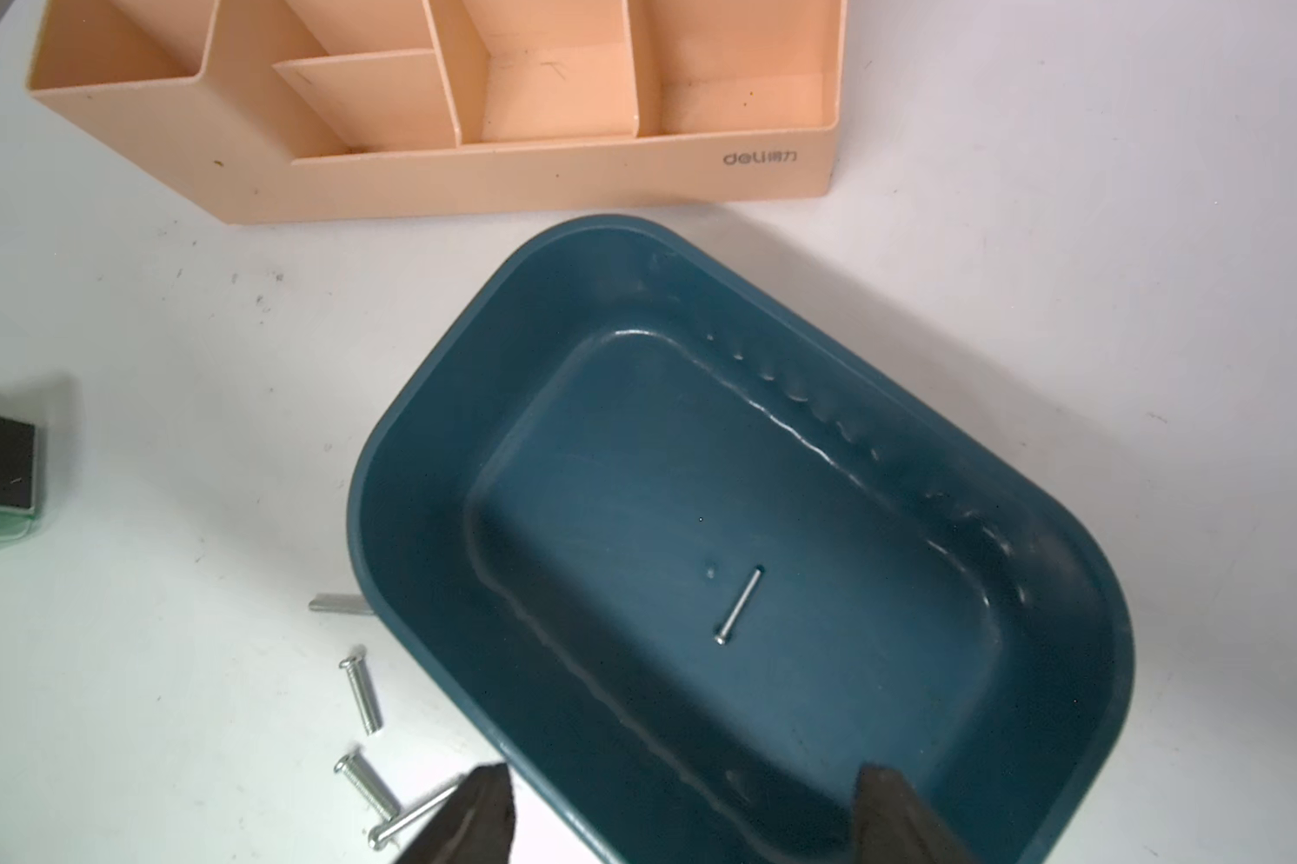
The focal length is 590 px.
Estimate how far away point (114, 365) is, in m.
0.319
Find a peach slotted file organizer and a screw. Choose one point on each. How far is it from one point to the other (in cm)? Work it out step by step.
Peach slotted file organizer: pixel (310, 83), depth ≈ 26.0 cm
Screw: pixel (350, 667), depth ≈ 26.7 cm
Difference in the image plane ≈ 24.4 cm
Depth difference = 26.7 - 26.0 = 0.7 cm
Straight-line distance = √(difference in the image plane² + depth difference²) = √(24.4² + 0.7²) = 24.4 cm
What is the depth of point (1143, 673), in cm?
22.4
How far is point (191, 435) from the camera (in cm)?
30.4
